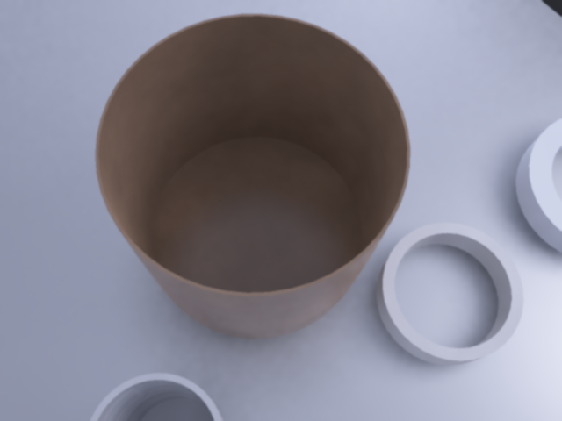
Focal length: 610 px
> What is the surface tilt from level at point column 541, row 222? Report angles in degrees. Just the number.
90
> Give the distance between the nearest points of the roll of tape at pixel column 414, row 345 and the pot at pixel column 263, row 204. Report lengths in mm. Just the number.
14
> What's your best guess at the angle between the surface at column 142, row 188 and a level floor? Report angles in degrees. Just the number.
88
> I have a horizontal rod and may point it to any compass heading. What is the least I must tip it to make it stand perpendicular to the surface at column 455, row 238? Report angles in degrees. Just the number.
1
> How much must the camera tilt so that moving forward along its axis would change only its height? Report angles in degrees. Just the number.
21
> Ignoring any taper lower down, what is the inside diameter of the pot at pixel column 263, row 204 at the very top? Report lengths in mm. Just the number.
152
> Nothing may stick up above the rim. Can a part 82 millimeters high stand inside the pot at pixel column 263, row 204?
Yes
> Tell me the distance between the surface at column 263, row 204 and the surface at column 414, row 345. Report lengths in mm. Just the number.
141
